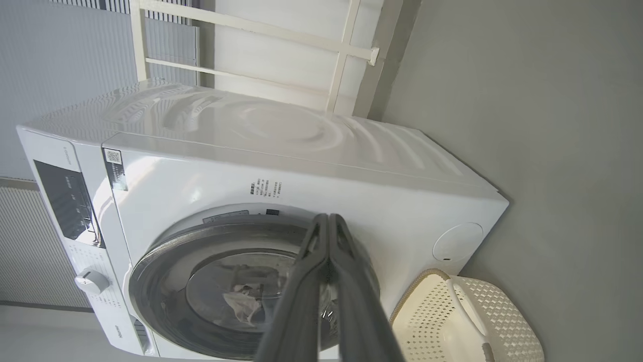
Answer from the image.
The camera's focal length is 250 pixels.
which nearer pixel [402, 90] vs pixel [307, 194]: pixel [307, 194]
additional distance pixel [479, 167] beyond pixel [174, 327] (centimeters): 8.7
sensor-to-pixel [99, 283] distance (centimeters): 39.4
sensor-to-pixel [405, 65] distance (centimeters): 91.4
pixel [330, 50] camera depth (centimeters): 96.7
